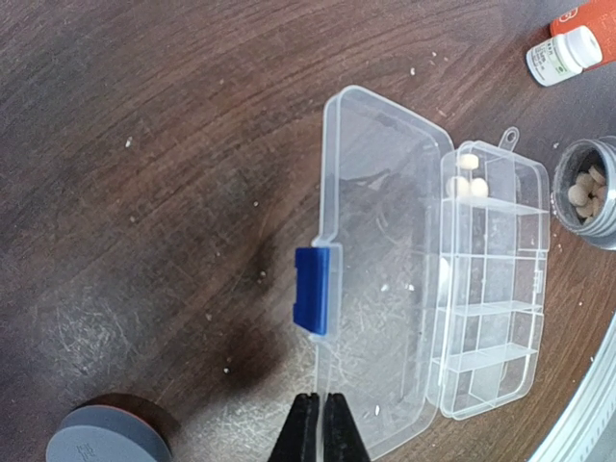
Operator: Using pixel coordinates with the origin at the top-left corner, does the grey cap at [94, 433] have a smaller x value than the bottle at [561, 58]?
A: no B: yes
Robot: B
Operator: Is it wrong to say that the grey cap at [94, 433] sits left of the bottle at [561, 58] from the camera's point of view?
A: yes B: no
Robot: B
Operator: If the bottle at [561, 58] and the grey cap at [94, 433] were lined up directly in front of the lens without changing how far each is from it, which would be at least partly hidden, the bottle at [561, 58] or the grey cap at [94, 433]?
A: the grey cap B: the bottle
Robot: B
